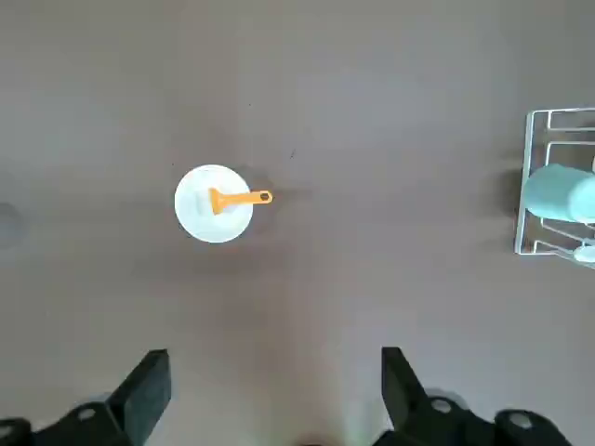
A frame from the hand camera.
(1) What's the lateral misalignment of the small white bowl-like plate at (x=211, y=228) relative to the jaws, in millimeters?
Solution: left 133
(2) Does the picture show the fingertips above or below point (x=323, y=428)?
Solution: above
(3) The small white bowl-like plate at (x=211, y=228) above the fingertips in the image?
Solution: yes
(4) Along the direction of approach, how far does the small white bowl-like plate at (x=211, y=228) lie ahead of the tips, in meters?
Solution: 0.425
